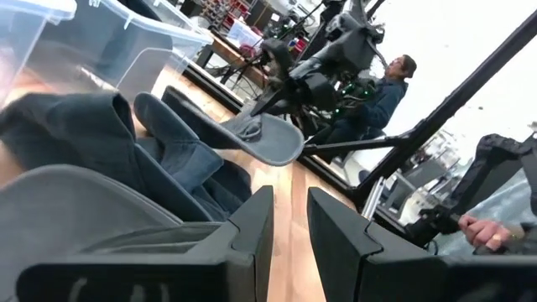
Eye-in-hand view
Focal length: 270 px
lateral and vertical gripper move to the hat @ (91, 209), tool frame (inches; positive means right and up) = [-5.8, -2.2]
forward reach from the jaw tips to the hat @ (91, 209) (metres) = 0.082
